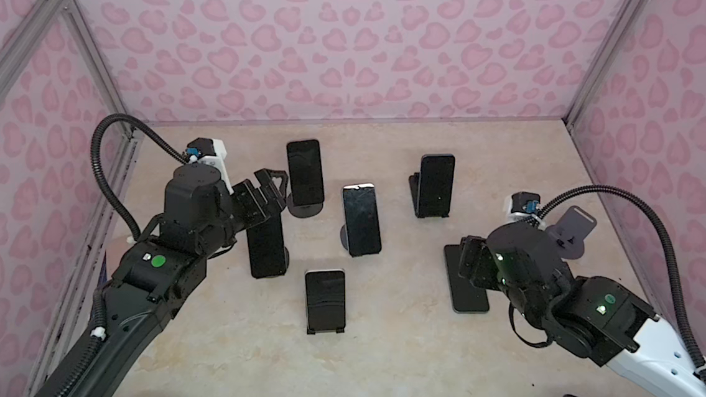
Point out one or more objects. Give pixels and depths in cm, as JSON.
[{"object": "front centre black phone", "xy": [323, 311], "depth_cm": 83.9}, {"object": "left black phone", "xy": [265, 244], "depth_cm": 90.9}, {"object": "back centre black phone", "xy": [303, 154], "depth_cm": 97.0}, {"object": "centre silver-edged black phone", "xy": [362, 226], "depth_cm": 95.8}]
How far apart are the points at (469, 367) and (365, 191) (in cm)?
37.6
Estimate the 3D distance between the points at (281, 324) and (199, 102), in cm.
61.5
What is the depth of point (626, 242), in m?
1.062
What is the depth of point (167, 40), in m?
1.064
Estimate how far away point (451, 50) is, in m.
1.107
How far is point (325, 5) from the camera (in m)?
1.015
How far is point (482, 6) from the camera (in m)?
1.021
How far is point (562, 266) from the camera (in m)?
0.542
